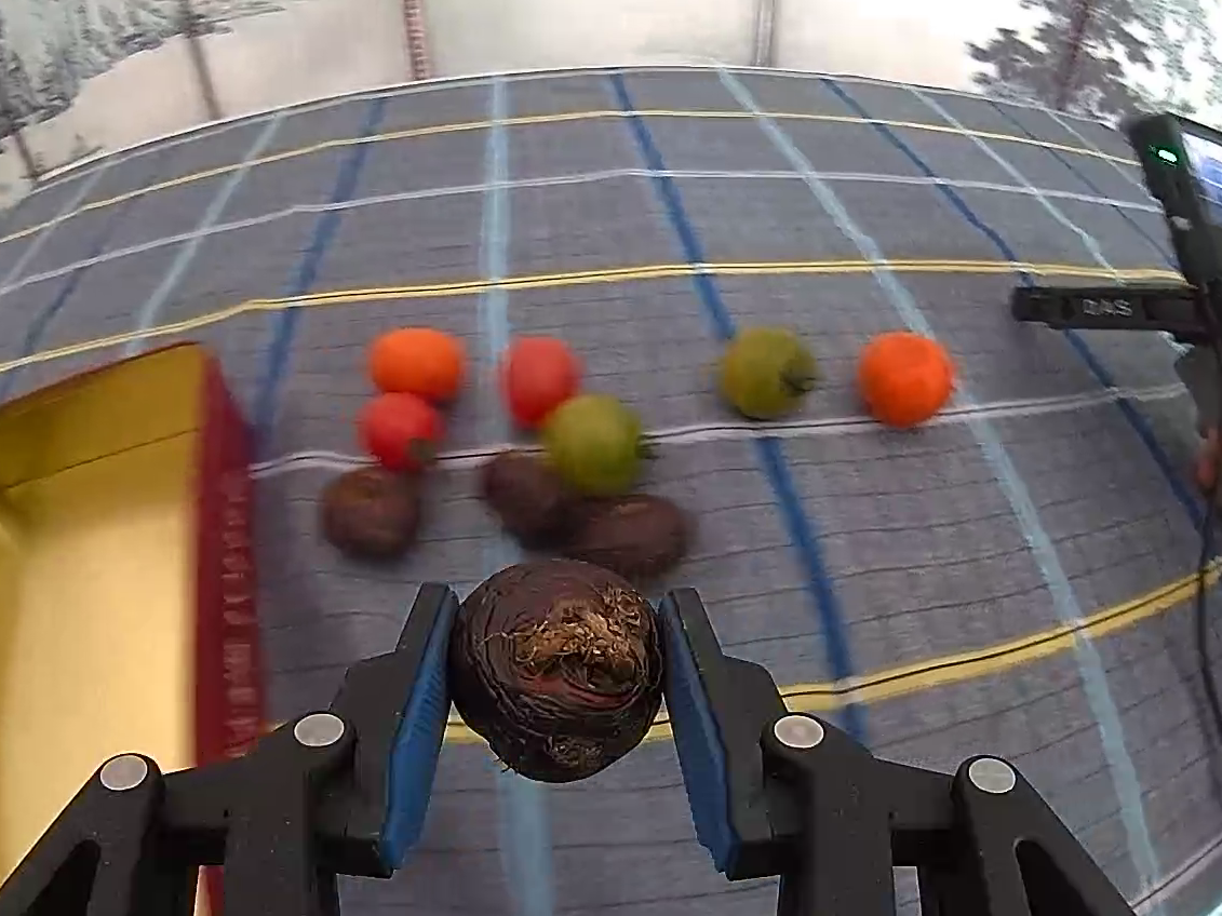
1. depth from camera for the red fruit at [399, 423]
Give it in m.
0.230 m
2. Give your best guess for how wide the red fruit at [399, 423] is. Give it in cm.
3.0 cm
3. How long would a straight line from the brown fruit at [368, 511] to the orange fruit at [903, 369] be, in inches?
7.9 in
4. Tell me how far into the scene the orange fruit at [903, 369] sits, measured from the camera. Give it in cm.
22.8 cm
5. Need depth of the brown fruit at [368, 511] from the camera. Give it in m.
0.212 m
